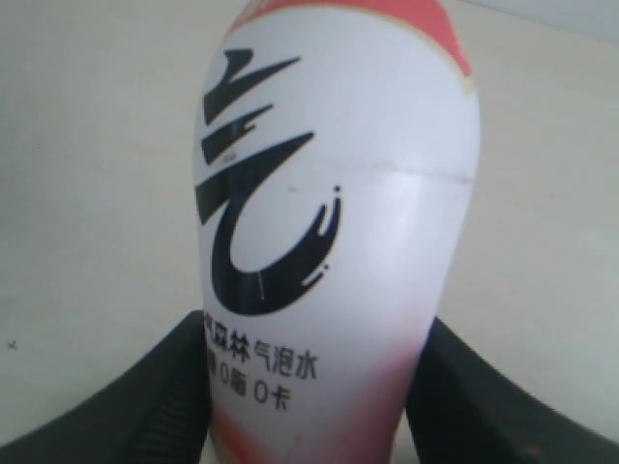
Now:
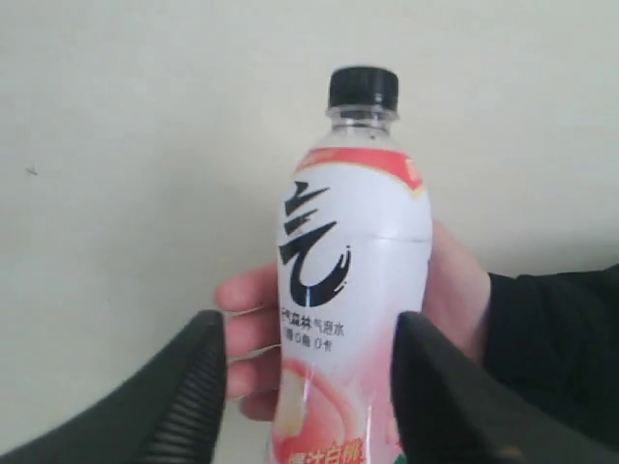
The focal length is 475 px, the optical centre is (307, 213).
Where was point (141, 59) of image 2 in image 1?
[125, 251]
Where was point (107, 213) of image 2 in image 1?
[75, 393]
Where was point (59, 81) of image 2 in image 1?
[45, 262]
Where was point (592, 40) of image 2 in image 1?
[515, 293]
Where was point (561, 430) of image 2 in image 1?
on the gripper
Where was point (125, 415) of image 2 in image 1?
on the gripper
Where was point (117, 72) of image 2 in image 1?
[101, 260]
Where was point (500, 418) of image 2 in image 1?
on the gripper
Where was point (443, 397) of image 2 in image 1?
on the gripper
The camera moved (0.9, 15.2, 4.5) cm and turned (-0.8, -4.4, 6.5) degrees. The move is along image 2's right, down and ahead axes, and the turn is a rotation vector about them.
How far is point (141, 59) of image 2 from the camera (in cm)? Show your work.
In image 1: (125, 251)
Lens distortion: small
With the camera's turn undone = (125, 251) rotated by (0.8, 4.4, -6.5) degrees = (171, 261)
Parallax in y = 261 - 59 = 202 px
Pixels from centre = 261 - 213 = 48 px
Depth = (focal length × move down - pixels from centre × move ahead) / parallax = (475 × 15.2 - 48 × 4.5) / 202 = (7220 - 216) / 202 = 7004 / 202 = 34.7 cm
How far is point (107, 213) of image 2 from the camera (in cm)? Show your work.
In image 1: (75, 393)
Lens distortion: small
With the camera's turn undone = (75, 393) rotated by (0.8, 4.4, -6.5) degrees = (140, 402)
Parallax in y = 402 - 213 = 189 px
Pixels from centre = 402 - 213 = 189 px
Depth = (focal length × move down - pixels from centre × move ahead) / parallax = (475 × 15.2 - 189 × 4.5) / 189 = (7220 - 850.5) / 189 = 6369.5 / 189 = 33.7 cm
